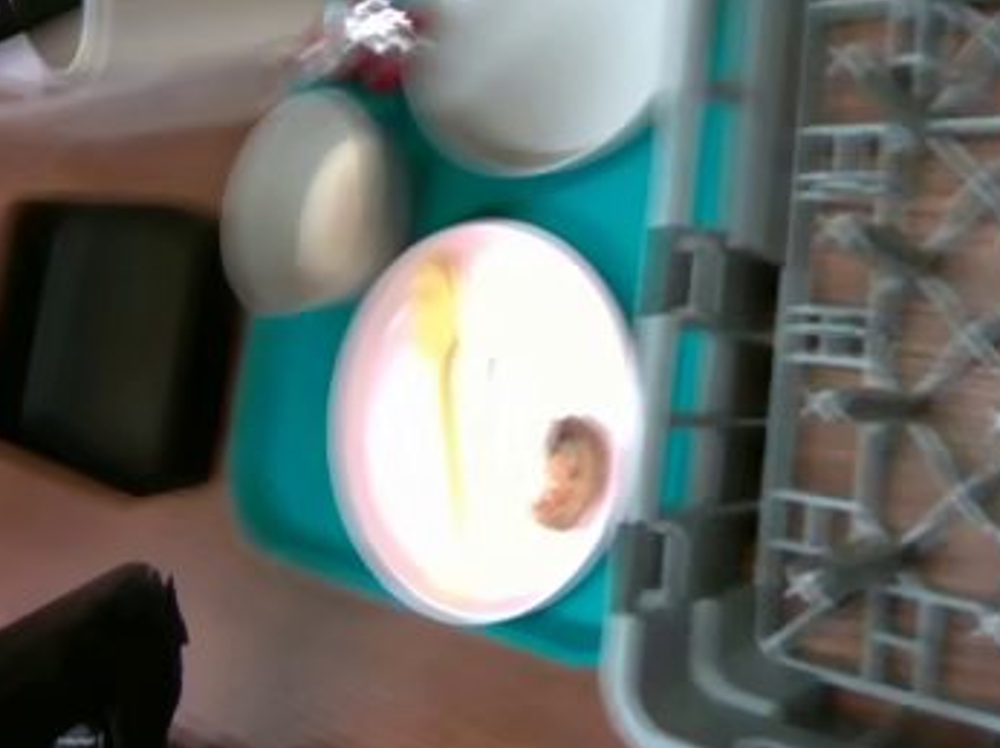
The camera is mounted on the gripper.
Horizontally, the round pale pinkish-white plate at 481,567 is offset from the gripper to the left.
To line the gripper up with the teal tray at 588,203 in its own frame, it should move 1.6 cm to the left and 8.5 cm down.
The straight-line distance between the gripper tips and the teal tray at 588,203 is 36.0 cm.
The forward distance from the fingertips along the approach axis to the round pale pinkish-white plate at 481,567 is 27.7 cm.
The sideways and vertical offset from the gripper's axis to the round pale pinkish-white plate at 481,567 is 6.6 cm to the left and 24.2 cm down.
